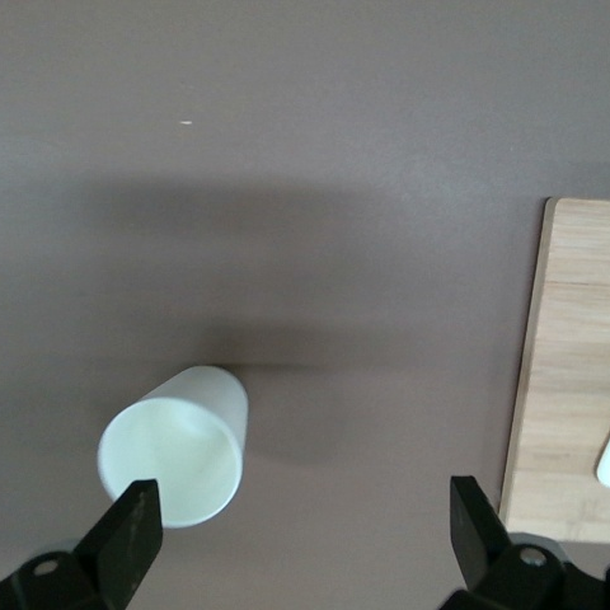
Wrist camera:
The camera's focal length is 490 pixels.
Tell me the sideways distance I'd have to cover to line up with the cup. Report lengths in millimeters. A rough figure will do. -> Left by 94 mm.
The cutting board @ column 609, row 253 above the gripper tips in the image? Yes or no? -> Yes.
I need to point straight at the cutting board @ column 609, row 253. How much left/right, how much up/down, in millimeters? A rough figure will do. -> Right by 182 mm; up by 76 mm.
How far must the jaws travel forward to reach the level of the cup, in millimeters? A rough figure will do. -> 166 mm.
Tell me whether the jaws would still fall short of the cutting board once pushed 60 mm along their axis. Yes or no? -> Yes.
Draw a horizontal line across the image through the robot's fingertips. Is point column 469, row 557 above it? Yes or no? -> No.
